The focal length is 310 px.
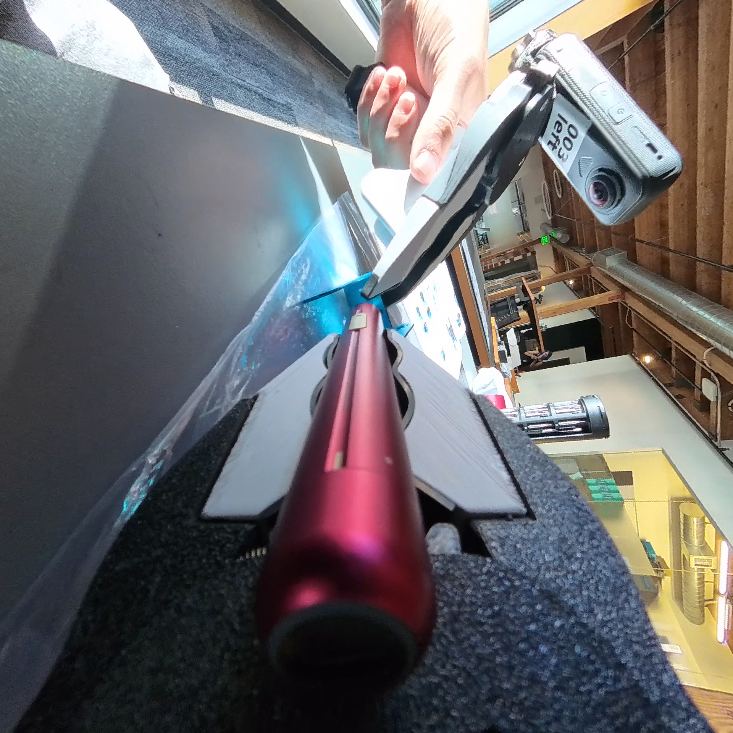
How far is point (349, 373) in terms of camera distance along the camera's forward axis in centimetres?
8.9

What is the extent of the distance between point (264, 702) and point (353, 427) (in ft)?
0.137

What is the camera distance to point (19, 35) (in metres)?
0.205

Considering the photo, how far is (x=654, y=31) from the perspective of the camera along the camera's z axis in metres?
3.601

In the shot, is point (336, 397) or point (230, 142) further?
point (230, 142)

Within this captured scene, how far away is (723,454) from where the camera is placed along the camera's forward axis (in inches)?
157.15

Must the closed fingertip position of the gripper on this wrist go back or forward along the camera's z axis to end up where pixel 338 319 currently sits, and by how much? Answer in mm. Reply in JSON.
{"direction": "forward", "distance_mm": 50}

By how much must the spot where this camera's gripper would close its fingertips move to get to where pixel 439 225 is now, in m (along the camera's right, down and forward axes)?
(0.045, -0.069, 0.031)

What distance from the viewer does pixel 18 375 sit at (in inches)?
2.74

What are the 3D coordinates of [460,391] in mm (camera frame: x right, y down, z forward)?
(30, 8, 97)

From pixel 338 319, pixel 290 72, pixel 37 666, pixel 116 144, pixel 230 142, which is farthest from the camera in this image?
pixel 290 72

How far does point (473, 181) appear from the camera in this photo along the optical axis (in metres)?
0.177

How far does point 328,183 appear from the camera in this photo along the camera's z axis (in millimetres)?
235

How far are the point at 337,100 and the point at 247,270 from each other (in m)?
3.034

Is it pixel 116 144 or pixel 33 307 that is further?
pixel 116 144

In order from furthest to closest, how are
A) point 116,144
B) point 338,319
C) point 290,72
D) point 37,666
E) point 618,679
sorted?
point 290,72 → point 338,319 → point 116,144 → point 37,666 → point 618,679

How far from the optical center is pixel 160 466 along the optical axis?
0.091 meters

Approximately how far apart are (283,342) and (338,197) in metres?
0.156

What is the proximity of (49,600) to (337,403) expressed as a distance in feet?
0.245

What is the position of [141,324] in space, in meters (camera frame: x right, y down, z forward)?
(-0.069, -0.013, 0.095)

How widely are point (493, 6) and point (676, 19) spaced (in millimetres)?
2023

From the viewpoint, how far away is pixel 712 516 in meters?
3.537

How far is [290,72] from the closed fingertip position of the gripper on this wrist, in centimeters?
245.5

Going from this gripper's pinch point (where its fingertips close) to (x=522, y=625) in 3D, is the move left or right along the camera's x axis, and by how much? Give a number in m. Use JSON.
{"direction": "right", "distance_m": 0.023}

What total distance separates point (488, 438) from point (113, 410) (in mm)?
101

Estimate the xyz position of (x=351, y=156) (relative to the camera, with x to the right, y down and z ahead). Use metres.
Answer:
(-0.014, -0.199, 0.291)

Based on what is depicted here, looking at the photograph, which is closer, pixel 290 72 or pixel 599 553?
pixel 599 553
